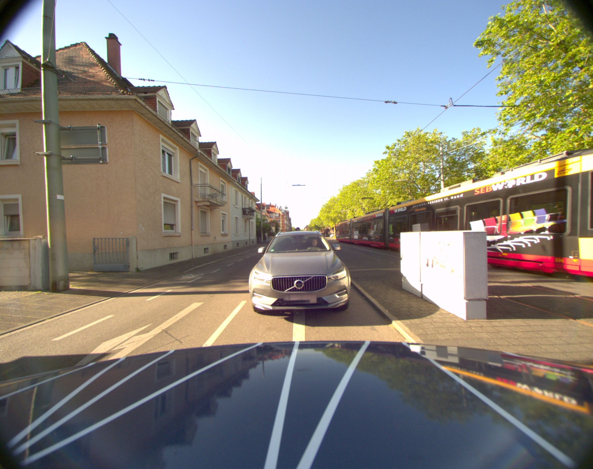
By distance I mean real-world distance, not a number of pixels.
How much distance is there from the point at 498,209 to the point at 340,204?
50721mm

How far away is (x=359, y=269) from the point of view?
28.8 feet

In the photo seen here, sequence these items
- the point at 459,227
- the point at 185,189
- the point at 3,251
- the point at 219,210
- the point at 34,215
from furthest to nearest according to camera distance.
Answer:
the point at 219,210 → the point at 185,189 → the point at 459,227 → the point at 34,215 → the point at 3,251

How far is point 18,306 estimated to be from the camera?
5.10 metres

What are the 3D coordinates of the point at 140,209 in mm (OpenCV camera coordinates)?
(-7219, -1248, 9588)

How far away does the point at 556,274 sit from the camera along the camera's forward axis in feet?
18.2

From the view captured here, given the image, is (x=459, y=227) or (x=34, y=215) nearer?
(x=34, y=215)

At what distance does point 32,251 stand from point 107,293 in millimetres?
2092

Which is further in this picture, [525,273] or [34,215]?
[34,215]

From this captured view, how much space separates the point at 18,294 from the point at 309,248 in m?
8.19

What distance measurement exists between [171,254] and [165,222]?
1.85 metres

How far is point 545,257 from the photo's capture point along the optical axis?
5737 mm

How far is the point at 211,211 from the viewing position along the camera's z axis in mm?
17239

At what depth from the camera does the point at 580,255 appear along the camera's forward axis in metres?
5.04

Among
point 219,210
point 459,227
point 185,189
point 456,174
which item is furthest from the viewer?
point 456,174

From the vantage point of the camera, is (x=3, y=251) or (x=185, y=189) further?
(x=185, y=189)

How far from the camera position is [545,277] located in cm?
581

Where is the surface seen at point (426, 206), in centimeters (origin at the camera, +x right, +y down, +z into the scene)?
(679, -158, 1100)

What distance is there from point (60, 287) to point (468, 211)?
546 inches

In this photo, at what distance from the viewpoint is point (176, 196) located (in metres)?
12.4

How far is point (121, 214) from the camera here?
30.3ft

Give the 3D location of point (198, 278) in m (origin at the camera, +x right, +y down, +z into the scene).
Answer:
(-4.18, 1.74, 8.72)

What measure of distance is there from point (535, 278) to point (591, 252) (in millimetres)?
1850
